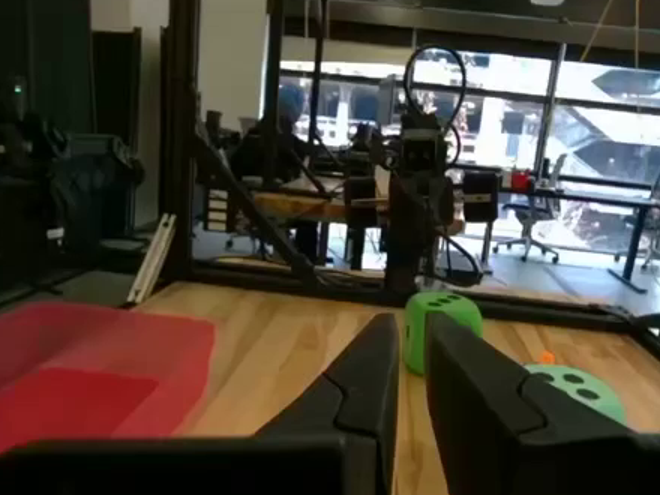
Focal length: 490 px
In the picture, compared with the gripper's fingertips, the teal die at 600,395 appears lower.
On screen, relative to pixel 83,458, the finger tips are higher.
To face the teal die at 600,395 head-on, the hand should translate 17 centimeters to the right and 18 centimeters down.
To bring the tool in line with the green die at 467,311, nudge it right.
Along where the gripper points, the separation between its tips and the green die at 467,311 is 40 centimeters.
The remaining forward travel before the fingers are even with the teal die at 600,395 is 22 centimeters.
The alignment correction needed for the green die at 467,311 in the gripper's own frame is 9 centimeters to the right and 19 centimeters down.
